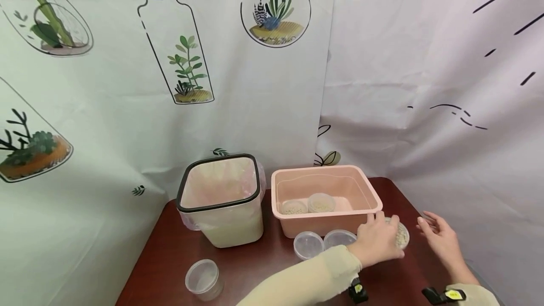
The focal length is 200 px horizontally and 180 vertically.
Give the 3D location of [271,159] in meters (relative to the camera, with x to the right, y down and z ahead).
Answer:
(-0.016, 0.027, 0.764)

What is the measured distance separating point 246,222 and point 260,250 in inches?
7.64

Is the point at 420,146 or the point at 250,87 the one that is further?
the point at 420,146

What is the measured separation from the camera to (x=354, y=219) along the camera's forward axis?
0.579 metres

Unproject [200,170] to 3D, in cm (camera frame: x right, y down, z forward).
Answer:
(-25.3, 6.4, 65.7)

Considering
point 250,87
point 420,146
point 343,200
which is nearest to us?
point 250,87

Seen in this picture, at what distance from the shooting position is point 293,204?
0.700 meters

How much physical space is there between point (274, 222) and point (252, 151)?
305mm

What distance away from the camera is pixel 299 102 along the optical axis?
0.626 m

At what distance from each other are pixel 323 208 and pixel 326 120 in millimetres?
337

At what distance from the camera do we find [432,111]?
1.838 feet

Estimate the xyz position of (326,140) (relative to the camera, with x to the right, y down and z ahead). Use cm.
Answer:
(19.5, -5.5, 75.5)

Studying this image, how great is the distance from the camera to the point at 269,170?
798 millimetres

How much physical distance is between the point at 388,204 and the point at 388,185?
0.100 meters

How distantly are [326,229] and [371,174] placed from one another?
1.299ft

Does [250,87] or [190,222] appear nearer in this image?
[190,222]

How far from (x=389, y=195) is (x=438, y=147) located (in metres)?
0.307

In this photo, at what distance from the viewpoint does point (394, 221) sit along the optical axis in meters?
0.443

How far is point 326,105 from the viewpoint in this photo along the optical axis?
2.095 feet

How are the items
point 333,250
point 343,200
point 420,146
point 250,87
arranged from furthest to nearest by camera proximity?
point 343,200 > point 420,146 > point 250,87 > point 333,250

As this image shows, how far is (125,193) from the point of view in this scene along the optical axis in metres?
0.593

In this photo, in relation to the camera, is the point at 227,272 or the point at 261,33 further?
the point at 227,272

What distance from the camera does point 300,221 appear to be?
1.977ft
